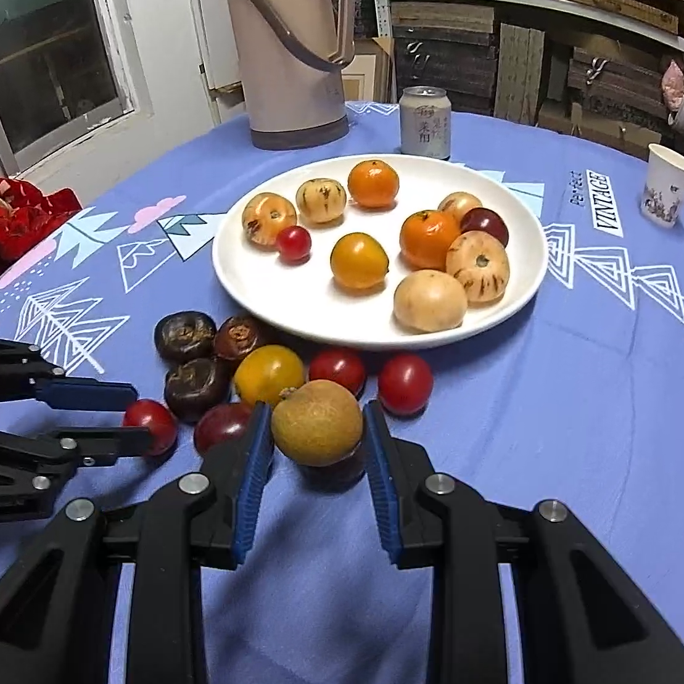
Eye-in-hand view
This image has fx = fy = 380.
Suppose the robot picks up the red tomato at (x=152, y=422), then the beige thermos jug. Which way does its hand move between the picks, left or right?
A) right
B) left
A) right
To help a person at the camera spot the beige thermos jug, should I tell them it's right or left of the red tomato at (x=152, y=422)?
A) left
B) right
B) right
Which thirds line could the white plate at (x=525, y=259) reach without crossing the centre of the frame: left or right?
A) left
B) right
B) right
